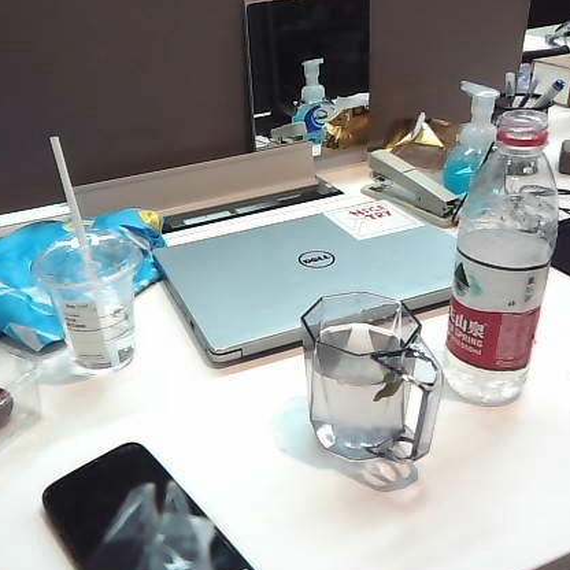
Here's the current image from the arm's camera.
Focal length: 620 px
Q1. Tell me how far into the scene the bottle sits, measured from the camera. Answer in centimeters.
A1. approx. 44.2 cm

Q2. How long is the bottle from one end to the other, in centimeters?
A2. approx. 22.5 cm

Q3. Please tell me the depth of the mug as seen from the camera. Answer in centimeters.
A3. approx. 41.0 cm

